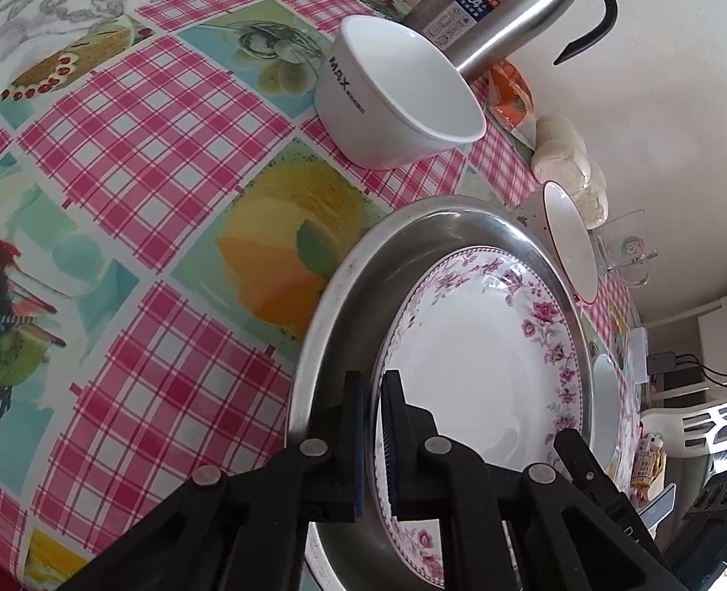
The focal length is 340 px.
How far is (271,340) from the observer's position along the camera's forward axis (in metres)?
0.153

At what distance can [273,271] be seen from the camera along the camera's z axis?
16.2 cm

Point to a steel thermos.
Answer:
(510, 6)

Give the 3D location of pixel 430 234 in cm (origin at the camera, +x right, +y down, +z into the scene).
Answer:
(2.9, -2.7, 14.5)

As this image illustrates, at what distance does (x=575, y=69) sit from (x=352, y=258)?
54.1 centimetres

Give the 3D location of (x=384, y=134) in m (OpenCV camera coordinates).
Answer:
(0.012, -0.089, 0.173)

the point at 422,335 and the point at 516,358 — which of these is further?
the point at 516,358

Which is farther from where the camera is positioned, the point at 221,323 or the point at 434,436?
the point at 221,323

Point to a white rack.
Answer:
(726, 411)

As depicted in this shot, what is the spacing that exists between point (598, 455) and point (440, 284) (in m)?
0.270

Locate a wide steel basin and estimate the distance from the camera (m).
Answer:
[342,301], 0.108 m

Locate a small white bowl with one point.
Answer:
[398,96]

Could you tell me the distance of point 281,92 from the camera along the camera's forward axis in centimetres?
19.2

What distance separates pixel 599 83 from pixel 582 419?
0.509m

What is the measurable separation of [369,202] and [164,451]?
0.590ft

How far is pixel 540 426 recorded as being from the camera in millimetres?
195

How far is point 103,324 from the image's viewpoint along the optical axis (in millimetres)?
109

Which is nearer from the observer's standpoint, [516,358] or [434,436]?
[434,436]

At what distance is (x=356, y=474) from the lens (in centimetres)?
7.2

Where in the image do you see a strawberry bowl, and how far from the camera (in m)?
(569,239), 0.294 m

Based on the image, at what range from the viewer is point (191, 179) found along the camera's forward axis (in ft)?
0.480

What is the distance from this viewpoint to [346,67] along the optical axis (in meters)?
0.155
